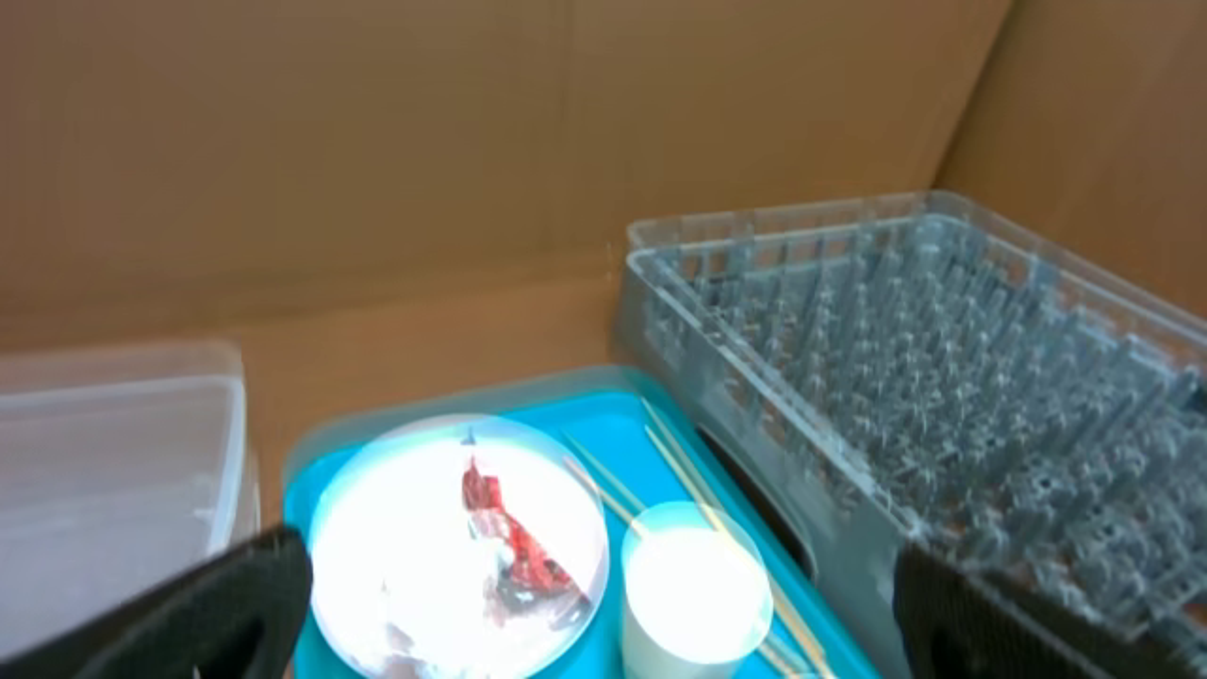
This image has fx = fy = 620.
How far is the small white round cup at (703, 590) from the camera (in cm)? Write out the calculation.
True size ≈ 7.9 cm
Opposite edges: (625, 590), (770, 590)
Apparent size = 770 - 625 = 145 px
Depth = focal length × true size / apparent size = 620 × 7.9 / 145 = 33.8 cm
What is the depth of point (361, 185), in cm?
58.9
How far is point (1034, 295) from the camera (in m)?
0.709
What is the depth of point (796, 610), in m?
0.402
